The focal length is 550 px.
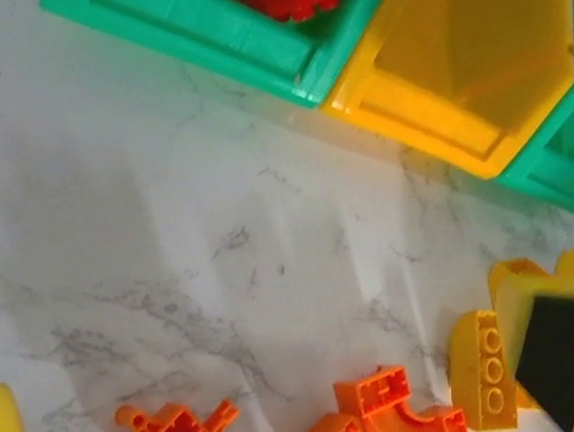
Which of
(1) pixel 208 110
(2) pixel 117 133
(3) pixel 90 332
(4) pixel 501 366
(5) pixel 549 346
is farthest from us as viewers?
(4) pixel 501 366

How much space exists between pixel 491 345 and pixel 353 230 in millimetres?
102

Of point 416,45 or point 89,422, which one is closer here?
point 89,422

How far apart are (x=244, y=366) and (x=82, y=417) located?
2.77 inches

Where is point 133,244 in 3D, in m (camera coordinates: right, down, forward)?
(-0.063, 0.012, 0.228)

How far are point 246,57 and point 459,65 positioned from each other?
0.171m

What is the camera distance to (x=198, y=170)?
0.821 feet

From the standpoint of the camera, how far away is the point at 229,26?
0.733ft

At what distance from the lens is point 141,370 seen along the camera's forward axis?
219 millimetres

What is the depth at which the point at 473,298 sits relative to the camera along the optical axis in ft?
1.076

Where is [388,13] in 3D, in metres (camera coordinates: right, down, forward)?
(0.043, -0.085, 0.234)

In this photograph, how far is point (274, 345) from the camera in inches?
9.94

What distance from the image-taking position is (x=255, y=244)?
25.8 centimetres

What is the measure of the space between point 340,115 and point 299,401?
0.135 m

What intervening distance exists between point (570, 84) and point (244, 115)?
168mm

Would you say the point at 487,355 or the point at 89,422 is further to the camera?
the point at 487,355

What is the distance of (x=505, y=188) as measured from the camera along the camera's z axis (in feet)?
1.197

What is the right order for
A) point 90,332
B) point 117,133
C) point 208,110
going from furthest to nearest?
point 208,110 → point 117,133 → point 90,332

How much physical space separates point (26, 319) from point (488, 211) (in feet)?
0.895

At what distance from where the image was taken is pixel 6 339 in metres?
0.197

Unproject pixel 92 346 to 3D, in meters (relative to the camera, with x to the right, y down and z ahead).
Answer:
(-0.075, 0.050, 0.211)

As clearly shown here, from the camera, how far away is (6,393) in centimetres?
9.2

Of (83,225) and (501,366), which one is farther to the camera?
(501,366)
